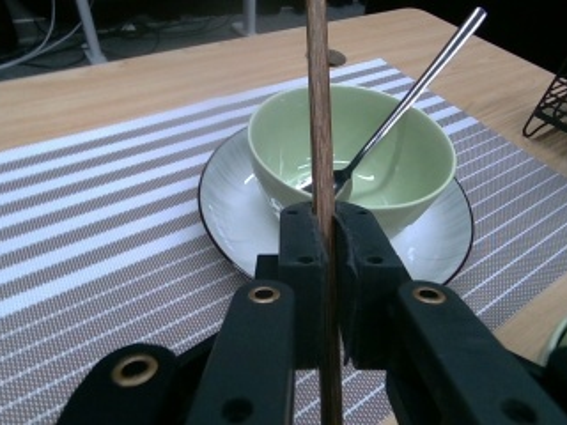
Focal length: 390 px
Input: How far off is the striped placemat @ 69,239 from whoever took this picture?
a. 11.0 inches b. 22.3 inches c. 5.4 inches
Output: a
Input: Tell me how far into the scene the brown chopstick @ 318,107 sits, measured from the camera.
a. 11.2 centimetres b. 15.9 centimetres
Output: a
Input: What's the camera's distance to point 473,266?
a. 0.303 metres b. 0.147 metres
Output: a
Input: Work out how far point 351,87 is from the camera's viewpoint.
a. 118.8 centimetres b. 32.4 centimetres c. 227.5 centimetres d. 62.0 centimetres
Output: b
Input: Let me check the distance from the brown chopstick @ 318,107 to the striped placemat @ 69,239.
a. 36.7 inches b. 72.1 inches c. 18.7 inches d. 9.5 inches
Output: d
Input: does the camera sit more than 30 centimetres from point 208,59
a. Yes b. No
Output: a
